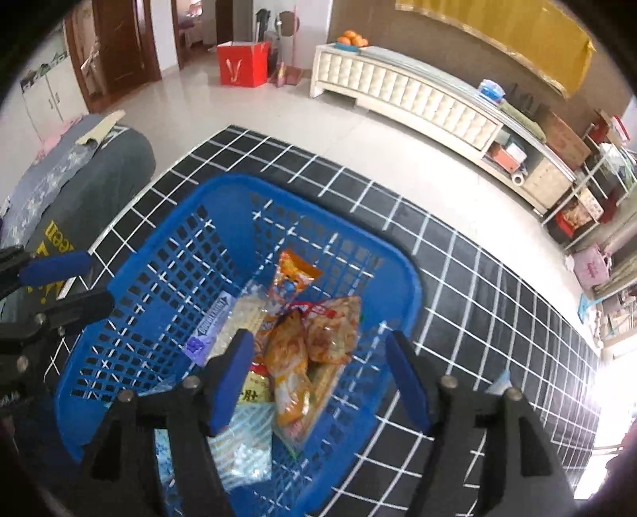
deeper of the point at (118, 218) and the point at (166, 131): The point at (166, 131).
Euclidean the point at (329, 157)–the point at (118, 218): 89.0 cm.
camera range gap the point at (389, 200) over the point at (396, 331): 22.2 cm.
Euclidean the point at (396, 331)–the point at (166, 131): 154.1 cm.
sensor-to-point at (514, 331) distance: 25.9 cm.
camera proximity the point at (329, 157) vs the point at (127, 290): The point at (127, 290).
true distance the point at (127, 290) to the point at (514, 331): 43.5 cm.
